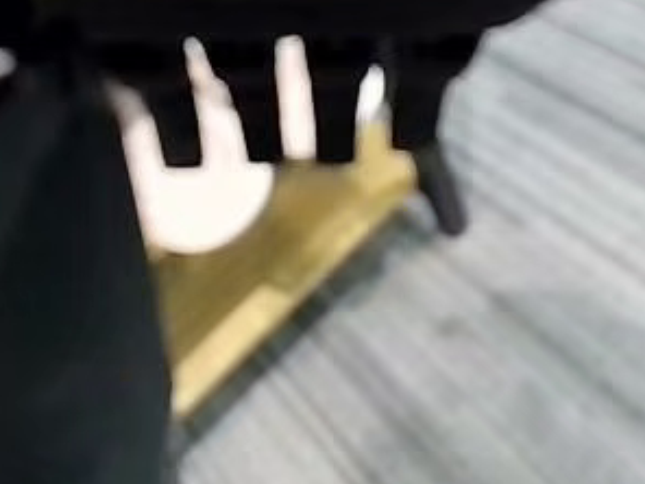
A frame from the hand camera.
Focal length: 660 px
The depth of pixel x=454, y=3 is 2.4 in.
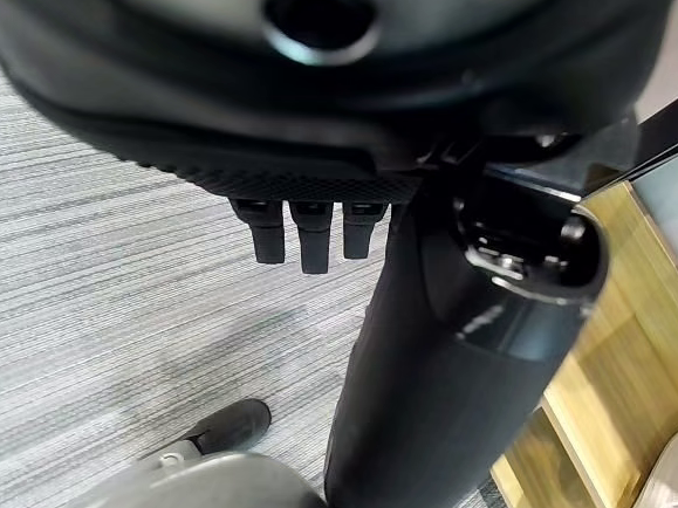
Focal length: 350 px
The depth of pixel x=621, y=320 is 16.4 in.
